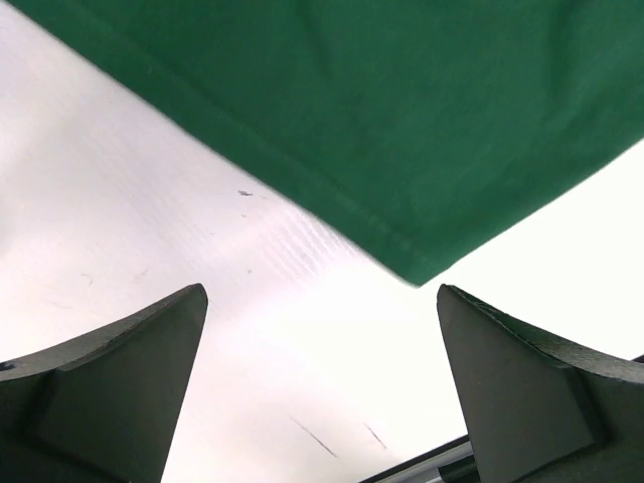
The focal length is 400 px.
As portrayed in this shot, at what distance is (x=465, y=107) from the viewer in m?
0.20

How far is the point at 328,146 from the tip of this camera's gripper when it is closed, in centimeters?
8.9

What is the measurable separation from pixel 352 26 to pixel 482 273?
16.3cm

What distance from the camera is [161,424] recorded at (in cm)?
10.8

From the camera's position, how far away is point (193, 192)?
21.4cm

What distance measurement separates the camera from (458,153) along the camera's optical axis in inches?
8.10

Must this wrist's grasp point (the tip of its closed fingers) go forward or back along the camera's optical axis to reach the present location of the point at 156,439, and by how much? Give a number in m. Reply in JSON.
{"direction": "back", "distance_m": 0.045}

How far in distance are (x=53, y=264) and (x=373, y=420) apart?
0.832ft

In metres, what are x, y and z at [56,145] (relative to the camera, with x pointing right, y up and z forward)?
(-0.139, 0.053, 0.198)

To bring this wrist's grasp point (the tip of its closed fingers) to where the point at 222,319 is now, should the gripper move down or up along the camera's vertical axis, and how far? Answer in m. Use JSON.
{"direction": "down", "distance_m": 0.031}

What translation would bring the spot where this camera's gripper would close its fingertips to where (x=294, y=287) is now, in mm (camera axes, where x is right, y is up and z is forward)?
(-16, -8, 95)

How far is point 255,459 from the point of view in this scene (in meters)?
0.32

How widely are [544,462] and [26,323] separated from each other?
0.30 meters

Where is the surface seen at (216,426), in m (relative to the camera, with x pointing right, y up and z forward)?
(-0.084, -0.142, 0.302)

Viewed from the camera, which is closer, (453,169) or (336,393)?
(453,169)

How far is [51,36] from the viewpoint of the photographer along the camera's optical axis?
176mm

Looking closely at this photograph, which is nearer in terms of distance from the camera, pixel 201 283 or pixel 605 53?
pixel 605 53

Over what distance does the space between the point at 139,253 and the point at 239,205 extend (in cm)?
7.0

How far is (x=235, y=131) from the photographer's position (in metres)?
0.20

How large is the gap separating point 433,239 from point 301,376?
13.9 centimetres

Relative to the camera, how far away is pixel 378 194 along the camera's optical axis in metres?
0.21

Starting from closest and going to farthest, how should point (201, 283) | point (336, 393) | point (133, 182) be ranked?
point (133, 182)
point (201, 283)
point (336, 393)

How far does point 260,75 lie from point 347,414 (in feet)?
0.82

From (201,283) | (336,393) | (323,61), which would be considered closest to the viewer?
(323,61)

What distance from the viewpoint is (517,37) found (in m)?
0.18

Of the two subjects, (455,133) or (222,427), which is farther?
(222,427)

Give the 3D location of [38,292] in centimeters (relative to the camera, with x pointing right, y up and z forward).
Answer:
(-18.0, -2.9, 23.9)
